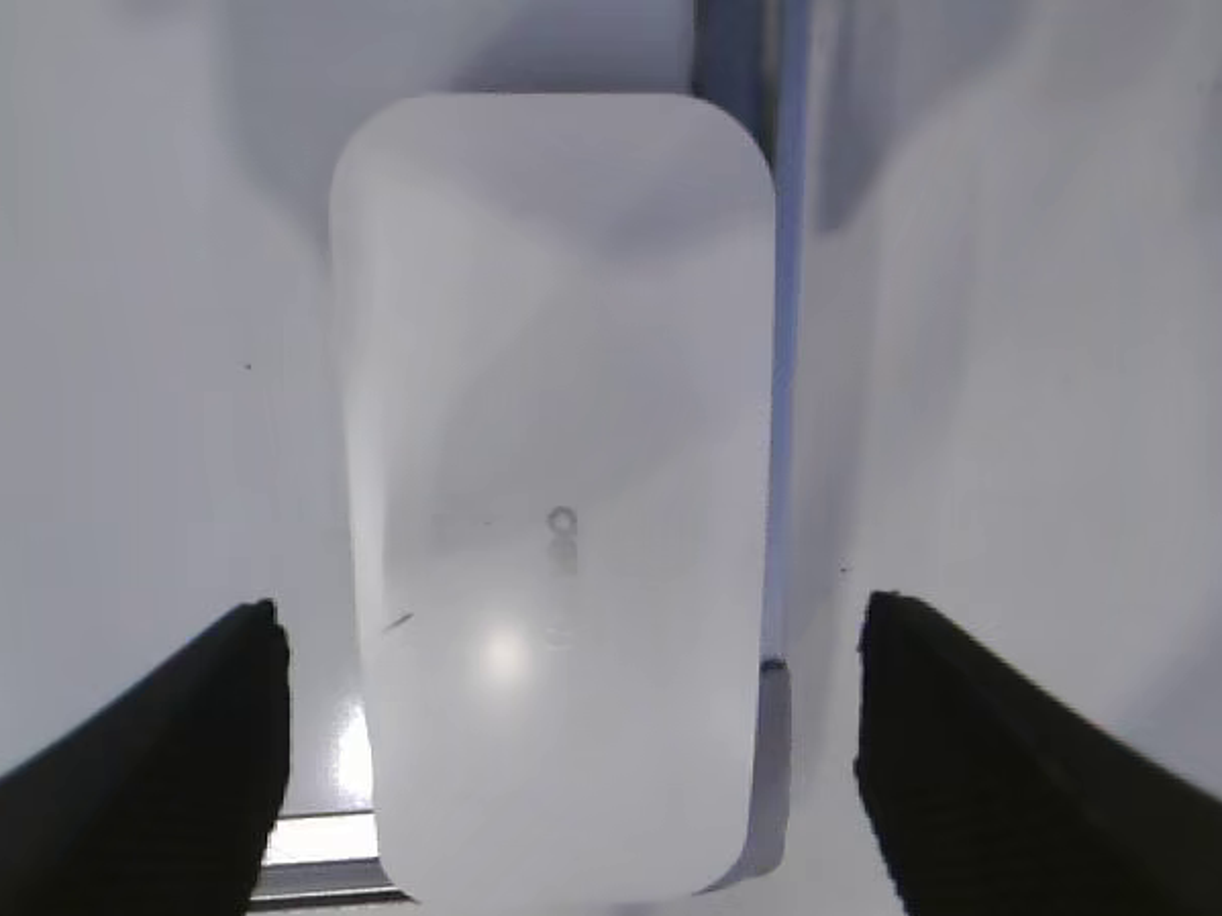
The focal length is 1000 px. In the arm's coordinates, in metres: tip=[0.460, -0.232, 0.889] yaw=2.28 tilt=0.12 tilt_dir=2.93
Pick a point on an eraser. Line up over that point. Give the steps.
Eraser: pixel (553, 492)
Where the gripper would land: (551, 565)
Gap right in the picture ≈ 0.001 m
Gap up in the picture ≈ 0.011 m
Picture right, in the arm's axes = (cos(yaw), sin(yaw)) = (cos(2.28), sin(2.28)) = (-0.651, 0.759)
Picture up, in the arm's axes = (-sin(yaw), cos(yaw)) = (-0.759, -0.651)
Move = gap right × picture right + gap up × picture up = 0.001 × (-0.651, 0.759) + 0.011 × (-0.759, -0.651) = (-0.009, -0.006) m
New position = tip + move = (0.460, -0.232) + (-0.009, -0.006) = (0.451, -0.238) m
Length of the move = √((-0.009)² + (-0.006)²) = 0.011 m
Lined up already (within 0.02 m)? 0.011 < 0.02, so yes
